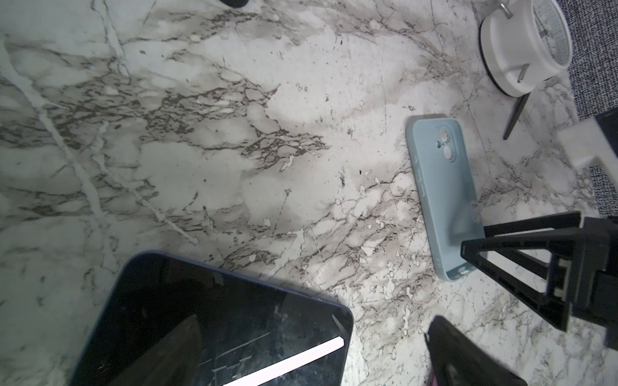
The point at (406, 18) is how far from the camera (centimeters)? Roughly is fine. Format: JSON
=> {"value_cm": 26}
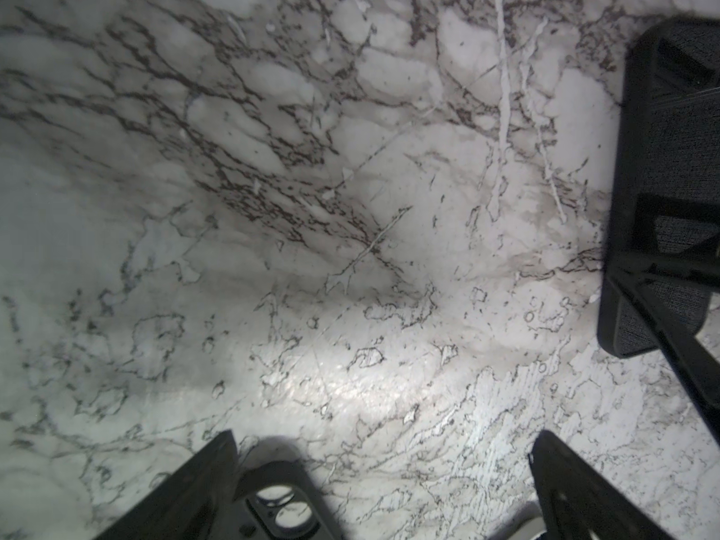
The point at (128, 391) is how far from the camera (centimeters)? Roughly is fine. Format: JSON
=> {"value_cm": 11}
